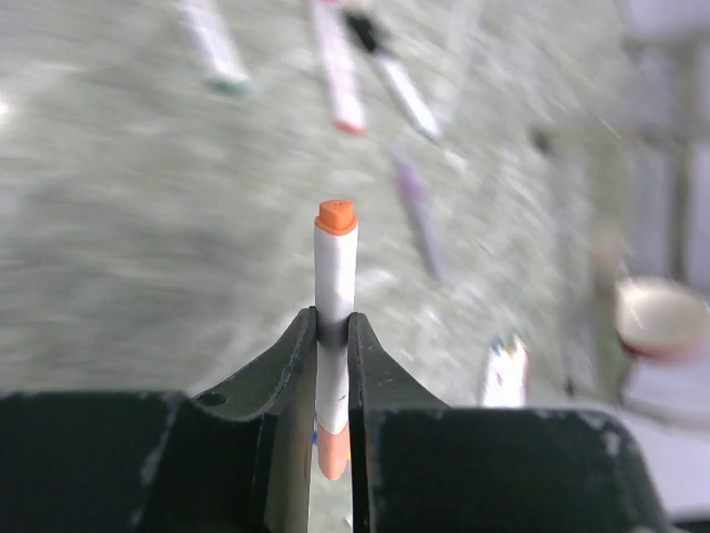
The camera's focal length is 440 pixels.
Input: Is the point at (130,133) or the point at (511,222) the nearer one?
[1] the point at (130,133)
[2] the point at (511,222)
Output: 1
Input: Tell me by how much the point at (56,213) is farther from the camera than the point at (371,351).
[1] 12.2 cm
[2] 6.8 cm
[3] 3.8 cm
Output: 2
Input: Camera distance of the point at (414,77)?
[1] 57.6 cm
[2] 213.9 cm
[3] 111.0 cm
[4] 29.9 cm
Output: 4
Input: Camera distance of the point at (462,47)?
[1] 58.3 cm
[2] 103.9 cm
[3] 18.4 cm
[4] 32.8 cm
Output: 4
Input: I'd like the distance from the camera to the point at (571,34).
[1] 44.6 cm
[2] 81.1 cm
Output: 1
